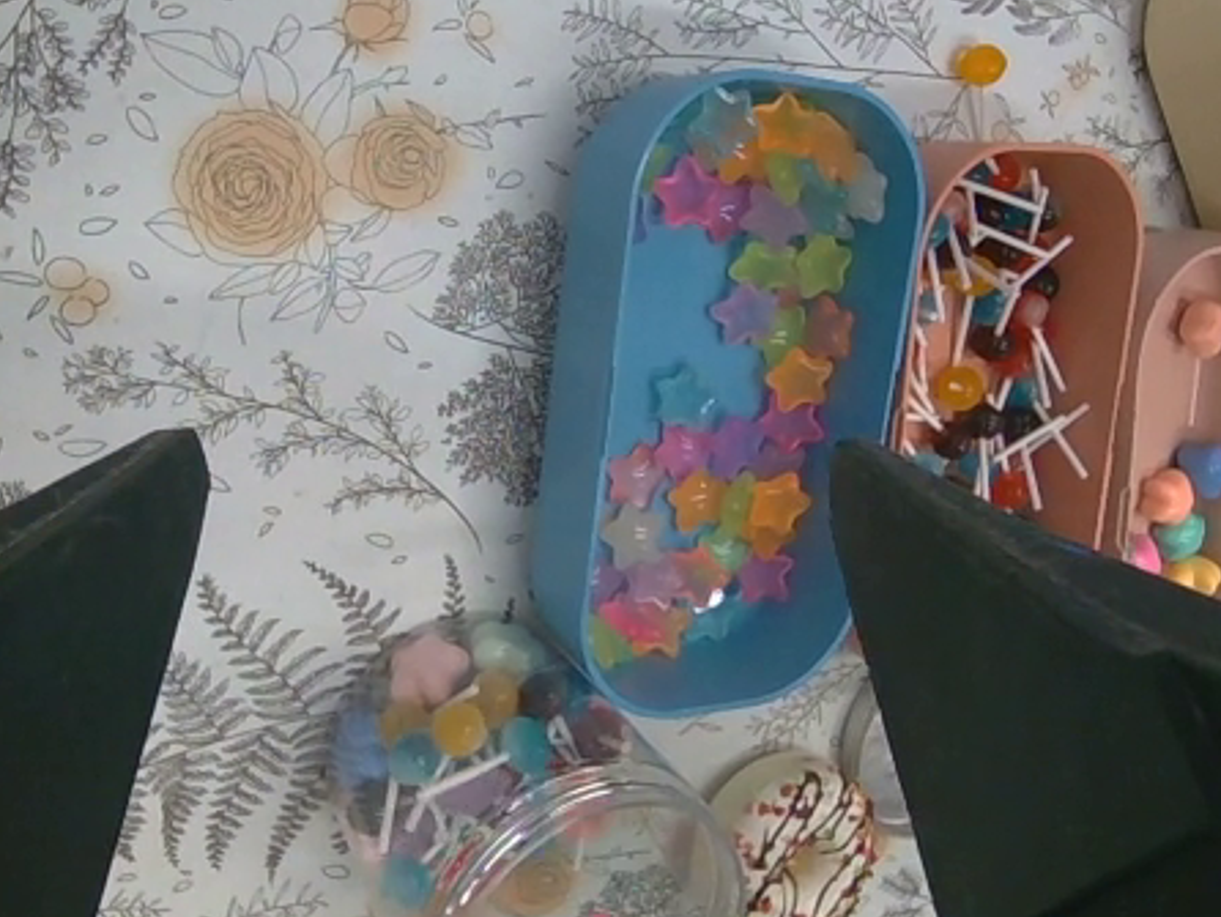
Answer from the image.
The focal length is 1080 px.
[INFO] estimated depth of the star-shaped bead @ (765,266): 34cm
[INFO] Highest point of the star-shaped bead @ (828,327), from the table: 2cm
